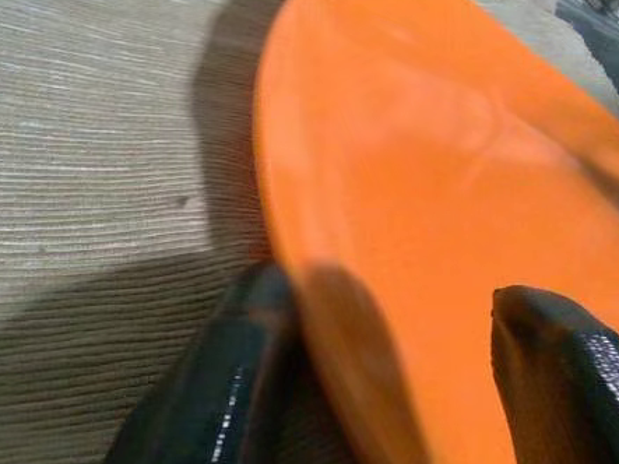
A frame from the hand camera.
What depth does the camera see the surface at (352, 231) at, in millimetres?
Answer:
129 mm from the camera.
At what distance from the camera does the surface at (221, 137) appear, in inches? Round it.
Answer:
I'd say 5 in.
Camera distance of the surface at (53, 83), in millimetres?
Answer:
Roughly 113 mm.
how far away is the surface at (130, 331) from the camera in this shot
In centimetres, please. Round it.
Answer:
Approximately 9 cm.
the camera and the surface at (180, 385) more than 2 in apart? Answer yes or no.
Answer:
yes
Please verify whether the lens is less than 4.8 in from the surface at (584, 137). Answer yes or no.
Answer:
no
